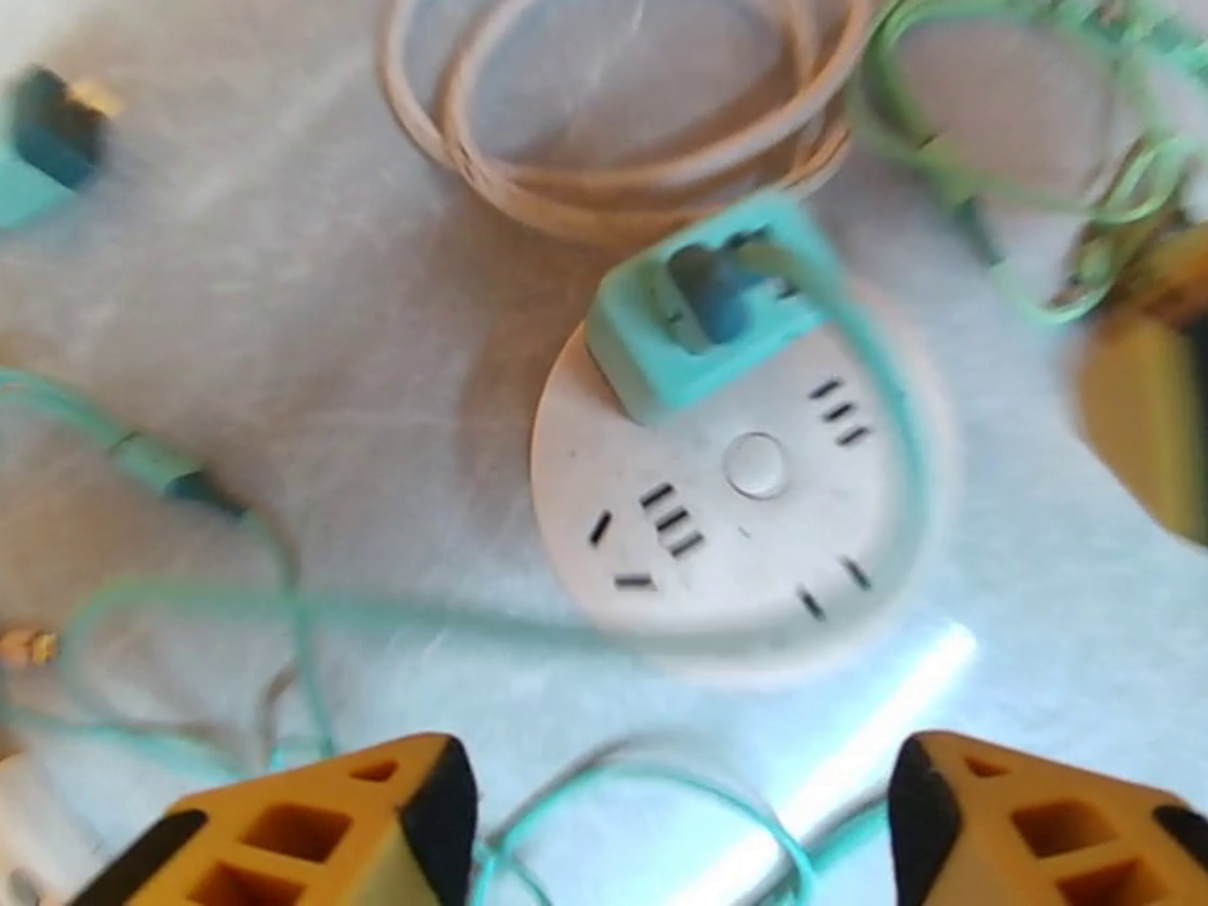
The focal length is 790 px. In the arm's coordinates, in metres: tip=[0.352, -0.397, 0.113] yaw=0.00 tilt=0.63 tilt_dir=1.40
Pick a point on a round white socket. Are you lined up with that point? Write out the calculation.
Round white socket: at (736, 491)
Where the gripper would land if it went straight down: (631, 641)
Offset right in the image ≈ 0.024 m
Offset up in the image ≈ 0.033 m
Image right, in the arm's axes = (cos(yaw), sin(yaw)) = (cos(0.00), sin(0.00)) = (1.000, 0.000)
Image up, in the arm's axes = (-sin(yaw), cos(yaw)) = (0.000, 1.000)
Move = offset right · image right + offset up · image up = 0.024 · (1.000, 0.000) + 0.033 · (0.000, 1.000) = (0.024, 0.033) m
New position = tip + move = (0.352, -0.397) + (0.024, 0.033) = (0.376, -0.364) m
Length of the move = √(0.024² + 0.033²) = 0.041 m
Lined up (within 0.02 m)? 0.041 ≥ 0.02, so no
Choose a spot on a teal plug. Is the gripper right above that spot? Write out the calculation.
Teal plug: at (708, 304)
Where the gripper would land if it went straight down: (631, 641)
Offset right in the image ≈ 0.008 m
Offset up in the image ≈ 0.062 m
Image right, in the arm's axes = (cos(yaw), sin(yaw)) = (cos(0.00), sin(0.00)) = (1.000, 0.000)
Image up, in the arm's axes = (-sin(yaw), cos(yaw)) = (0.000, 1.000)
Move = offset right · image right + offset up · image up = 0.008 · (1.000, 0.000) + 0.062 · (0.000, 1.000) = (0.008, 0.062) m
New position = tip + move = (0.352, -0.397) + (0.008, 0.062) = (0.360, -0.335) m
Length of the move = √(0.008² + 0.062²) = 0.063 m
Lined up (within 0.02 m)? 0.063 ≥ 0.02, so no
